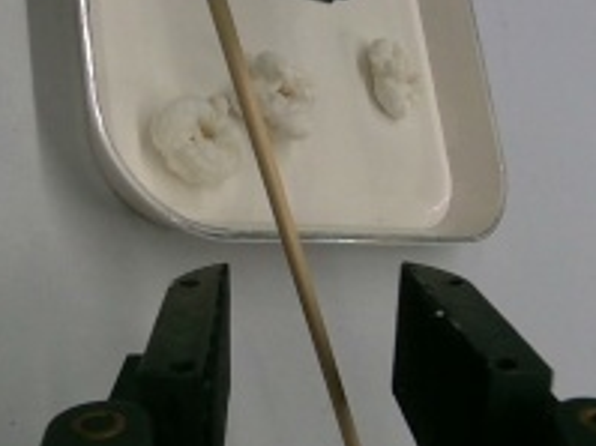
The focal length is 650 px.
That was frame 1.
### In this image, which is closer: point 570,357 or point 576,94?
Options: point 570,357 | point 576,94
point 570,357

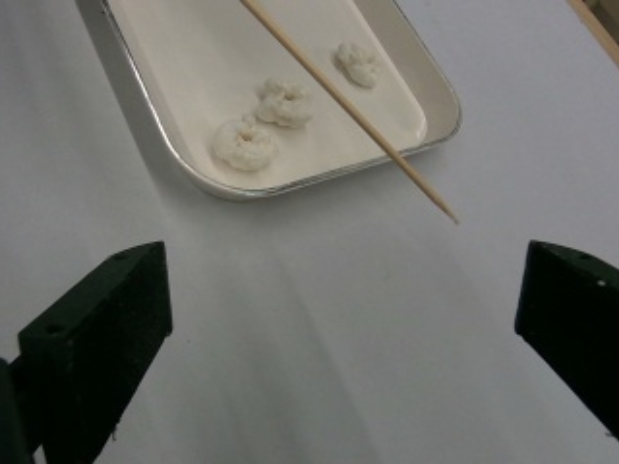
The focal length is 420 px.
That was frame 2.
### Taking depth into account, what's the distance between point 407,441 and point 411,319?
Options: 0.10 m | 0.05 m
0.05 m

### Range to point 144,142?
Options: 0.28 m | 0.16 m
0.16 m

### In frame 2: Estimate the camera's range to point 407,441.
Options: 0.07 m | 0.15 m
0.15 m

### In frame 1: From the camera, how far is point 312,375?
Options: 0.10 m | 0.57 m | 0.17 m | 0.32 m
0.17 m

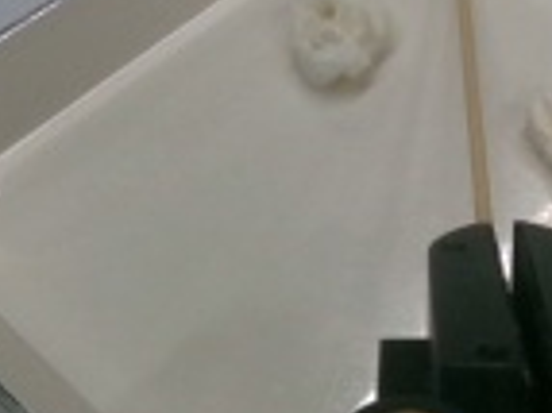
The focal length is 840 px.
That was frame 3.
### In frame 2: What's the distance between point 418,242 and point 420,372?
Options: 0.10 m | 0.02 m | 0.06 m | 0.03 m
0.06 m

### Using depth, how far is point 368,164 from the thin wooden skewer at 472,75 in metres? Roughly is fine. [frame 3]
0.03 m.

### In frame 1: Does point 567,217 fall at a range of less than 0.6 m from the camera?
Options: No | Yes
Yes

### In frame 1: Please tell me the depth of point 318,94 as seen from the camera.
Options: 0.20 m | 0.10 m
0.20 m

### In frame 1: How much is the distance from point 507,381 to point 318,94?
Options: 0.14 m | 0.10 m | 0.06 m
0.14 m

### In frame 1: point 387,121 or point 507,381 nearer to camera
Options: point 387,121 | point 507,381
point 507,381

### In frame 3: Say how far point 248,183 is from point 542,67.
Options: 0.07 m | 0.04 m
0.07 m

